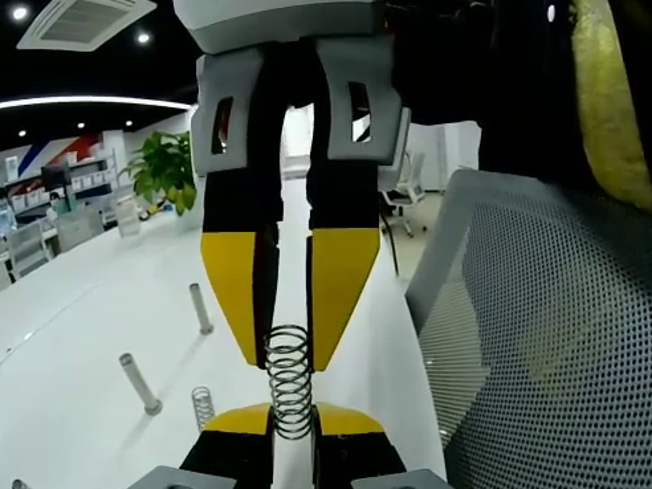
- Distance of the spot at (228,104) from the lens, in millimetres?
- 97 mm
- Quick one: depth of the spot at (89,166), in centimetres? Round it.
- 426 cm
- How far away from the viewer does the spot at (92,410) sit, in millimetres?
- 152 mm
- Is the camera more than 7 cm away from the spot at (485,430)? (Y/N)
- Y
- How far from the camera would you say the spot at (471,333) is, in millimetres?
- 213 mm
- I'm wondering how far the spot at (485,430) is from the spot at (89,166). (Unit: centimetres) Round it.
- 684 cm
